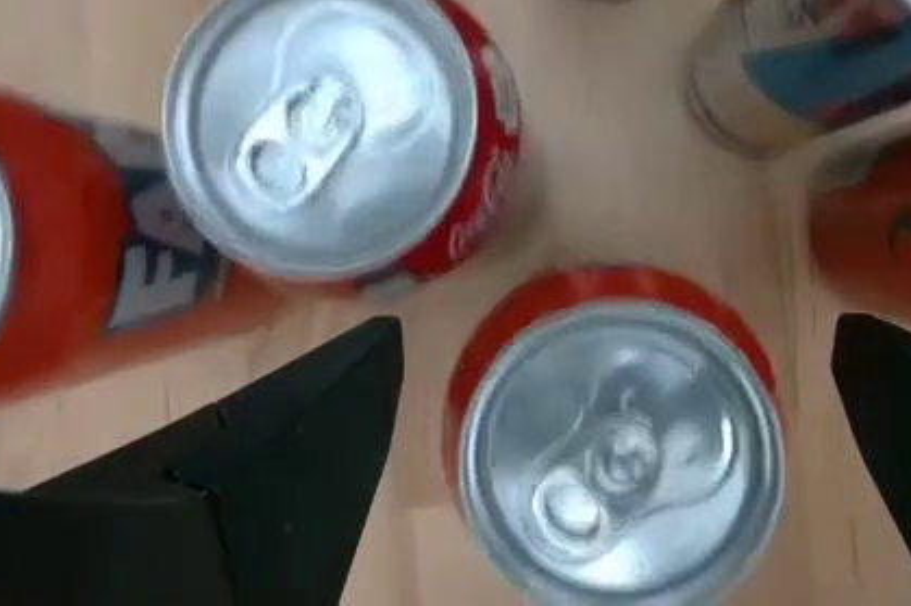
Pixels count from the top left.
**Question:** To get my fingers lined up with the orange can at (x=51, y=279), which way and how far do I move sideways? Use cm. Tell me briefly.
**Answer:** Close to 10.2 cm to the left.

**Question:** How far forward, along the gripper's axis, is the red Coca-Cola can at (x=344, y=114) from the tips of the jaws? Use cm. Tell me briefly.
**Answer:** 2.1 cm from the fingertips.

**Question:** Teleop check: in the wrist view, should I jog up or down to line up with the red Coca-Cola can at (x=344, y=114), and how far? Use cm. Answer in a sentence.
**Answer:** That's 3.1 cm up, gripper frame.

